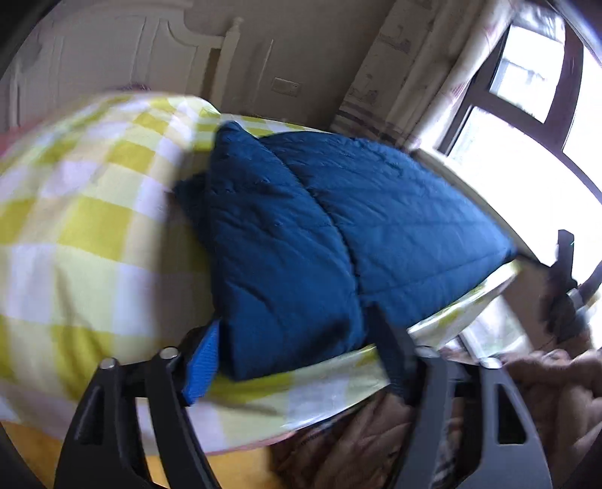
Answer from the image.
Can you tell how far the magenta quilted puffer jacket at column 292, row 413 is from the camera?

I can't answer that: there isn't a magenta quilted puffer jacket in the photo.

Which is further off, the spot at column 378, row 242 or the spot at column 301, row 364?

the spot at column 378, row 242

